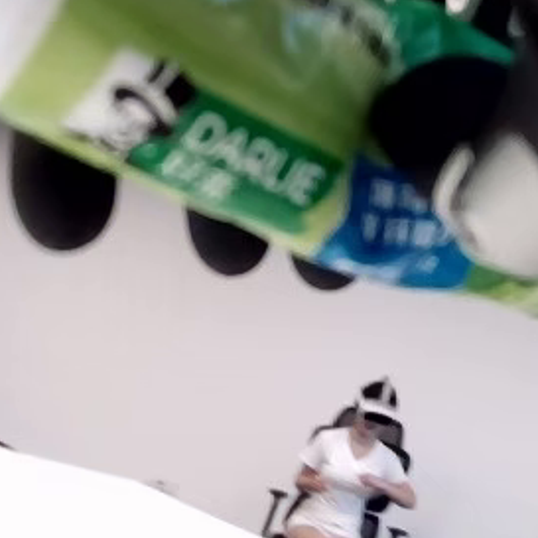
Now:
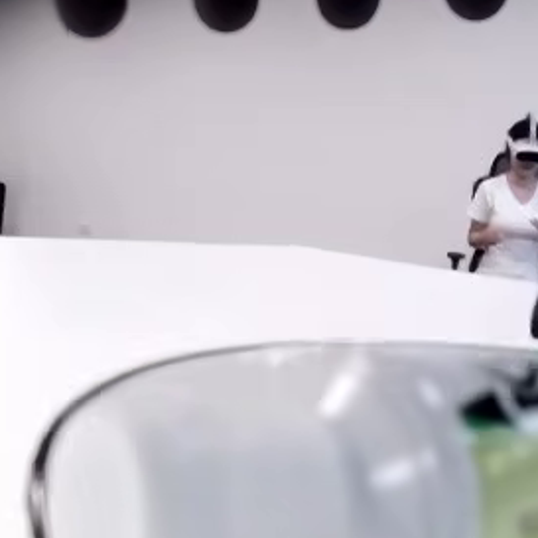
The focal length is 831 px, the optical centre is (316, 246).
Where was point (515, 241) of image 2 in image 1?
[341, 493]
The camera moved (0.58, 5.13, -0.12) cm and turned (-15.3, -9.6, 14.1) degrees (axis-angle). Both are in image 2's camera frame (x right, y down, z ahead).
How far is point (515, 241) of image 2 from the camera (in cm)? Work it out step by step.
In image 1: (341, 493)
Lens distortion: too large to triangulate
Estimated depth ≈ 358.7 cm
